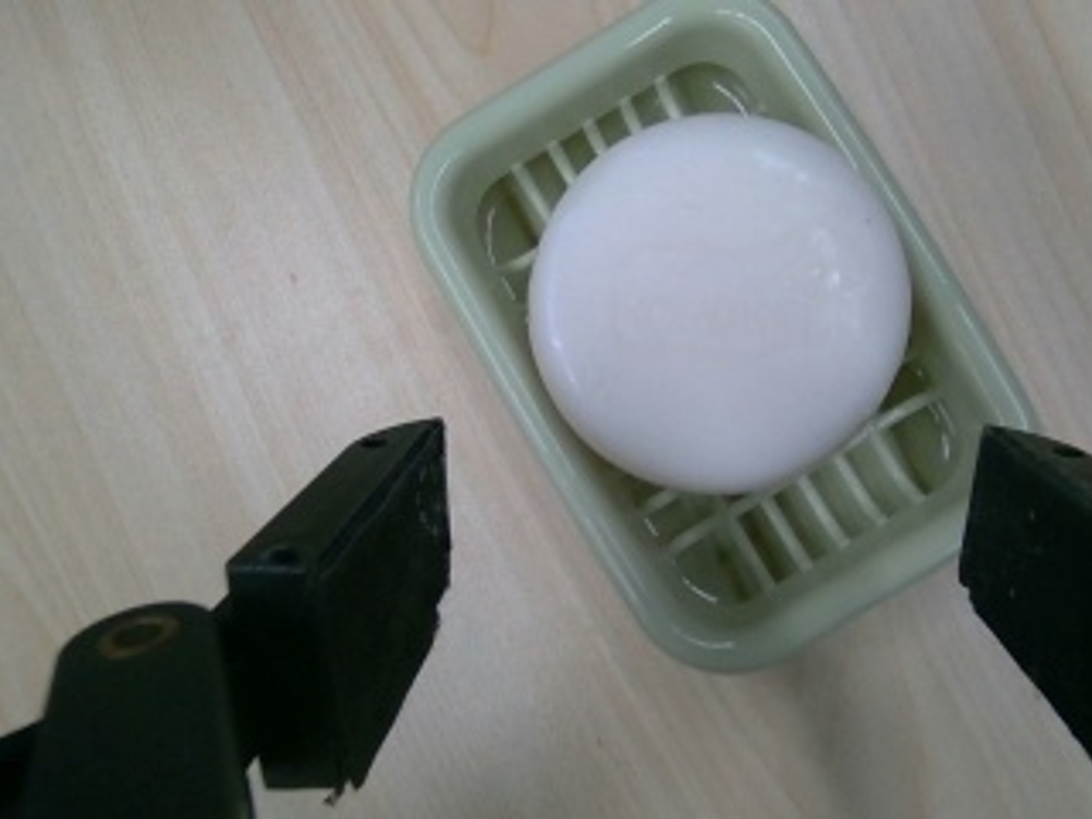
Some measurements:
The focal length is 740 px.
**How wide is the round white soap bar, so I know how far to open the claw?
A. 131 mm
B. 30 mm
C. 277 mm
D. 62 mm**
D

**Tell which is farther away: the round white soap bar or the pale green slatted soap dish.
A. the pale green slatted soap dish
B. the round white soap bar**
A

